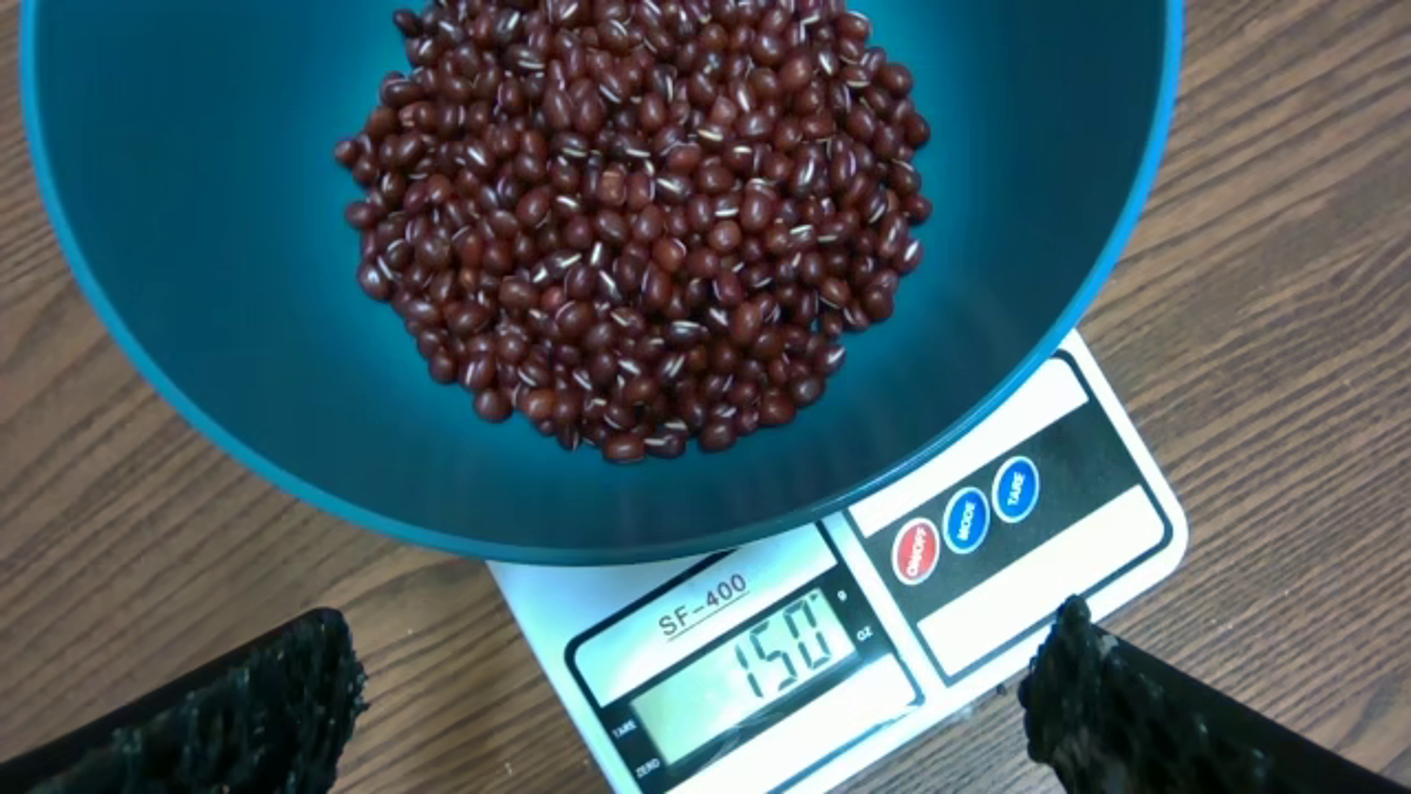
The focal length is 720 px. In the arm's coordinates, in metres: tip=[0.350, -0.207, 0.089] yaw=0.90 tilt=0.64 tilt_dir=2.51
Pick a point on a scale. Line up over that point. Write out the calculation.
Scale: at (1037, 576)
Where the gripper would land: (711, 601)
Offset right in the picture ≈ 0.078 m
Offset up in the picture ≈ 0.006 m
Picture right, in the arm's axes = (cos(yaw), sin(yaw)) = (cos(0.90), sin(0.90)) = (0.622, 0.783)
Picture up, in the arm's axes = (-sin(yaw), cos(yaw)) = (-0.783, 0.622)
Move = offset right × picture right + offset up × picture up = 0.078 × (0.622, 0.783) + 0.006 × (-0.783, 0.622) = (0.044, 0.065) m
Target = tip + move = (0.350, -0.207) + (0.044, 0.065) = (0.394, -0.142) m
Distance to move = √(0.044² + 0.065²) = 0.078 m
Already lined up (within 0.02 m)? 0.078 ≥ 0.02, so no
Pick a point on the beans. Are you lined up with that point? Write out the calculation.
Beans: at (640, 221)
Where the gripper would land: (711, 601)
Offset right in the picture ≈ -0.014 m
Offset up in the picture ≈ 0.076 m
Picture right, in the arm's axes = (cos(yaw), sin(yaw)) = (cos(0.90), sin(0.90)) = (0.622, 0.783)
Picture up, in the arm's axes = (-sin(yaw), cos(yaw)) = (-0.783, 0.622)
Move = offset right × picture right + offset up × picture up = -0.014 × (0.622, 0.783) + 0.076 × (-0.783, 0.622) = (-0.068, 0.036) m
Target = tip + move = (0.350, -0.207) + (-0.068, 0.036) = (0.282, -0.171) m
Distance to move = √((-0.068)² + 0.036²) = 0.077 m
Lined up (within 0.02 m)? 0.077 ≥ 0.02, so no
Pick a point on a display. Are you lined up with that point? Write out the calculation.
Display: at (785, 649)
Where the gripper would land: (711, 601)
Offset right in the picture ≈ 0.017 m
Offset up in the picture ≈ -0.011 m
Picture right, in the arm's axes = (cos(yaw), sin(yaw)) = (cos(0.90), sin(0.90)) = (0.622, 0.783)
Picture up, in the arm's axes = (-sin(yaw), cos(yaw)) = (-0.783, 0.622)
Move = offset right × picture right + offset up × picture up = 0.017 × (0.622, 0.783) + (-0.011) × (-0.783, 0.622) = (0.019, 0.006) m
Target = tip + move = (0.350, -0.207) + (0.019, 0.006) = (0.369, -0.201) m
Distance to move = √(0.019² + 0.006²) = 0.01992 m
Lined up (within 0.02 m)? 0.01992 < 0.02, so yes
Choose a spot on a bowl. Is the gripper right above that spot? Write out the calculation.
Bowl: at (199, 331)
Where the gripper would land: (711, 601)
Offset right in the picture ≈ -0.077 m
Offset up in the picture ≈ 0.045 m
Picture right, in the arm's axes = (cos(yaw), sin(yaw)) = (cos(0.90), sin(0.90)) = (0.622, 0.783)
Picture up, in the arm's axes = (-sin(yaw), cos(yaw)) = (-0.783, 0.622)
Move = offset right × picture right + offset up × picture up = -0.077 × (0.622, 0.783) + 0.045 × (-0.783, 0.622) = (-0.083, -0.032) m
Target = tip + move = (0.350, -0.207) + (-0.083, -0.032) = (0.267, -0.239) m
Distance to move = √((-0.083)² + (-0.032)²) = 0.089 m
Lined up (within 0.02 m)? 0.089 ≥ 0.02, so no
